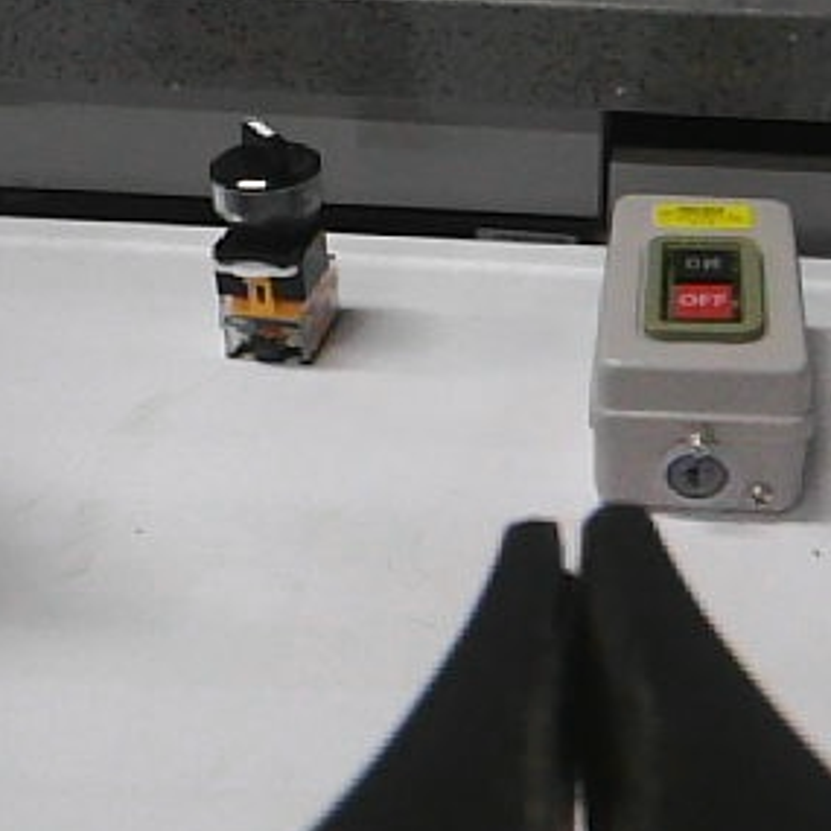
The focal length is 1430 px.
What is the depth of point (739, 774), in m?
0.075
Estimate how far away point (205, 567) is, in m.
0.383
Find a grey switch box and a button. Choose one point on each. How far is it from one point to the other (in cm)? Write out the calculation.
Grey switch box: pixel (701, 403), depth ≈ 38.1 cm
Button: pixel (707, 301), depth ≈ 39.9 cm
Gap across the image ≈ 2.6 cm
Depth gap = 39.9 - 38.1 = 1.8 cm
Total distance = √(gap across the image² + depth gap²) = √(2.6² + 1.8²) = 3.2 cm
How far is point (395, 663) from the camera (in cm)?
35.3
